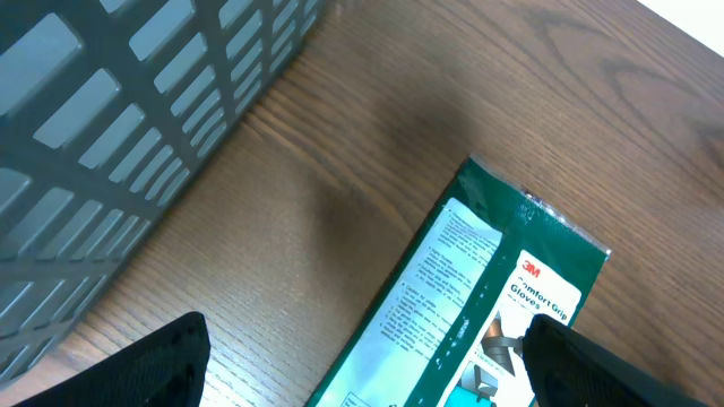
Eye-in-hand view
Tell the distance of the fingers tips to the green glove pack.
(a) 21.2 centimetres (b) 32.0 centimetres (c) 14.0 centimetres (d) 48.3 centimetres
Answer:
a
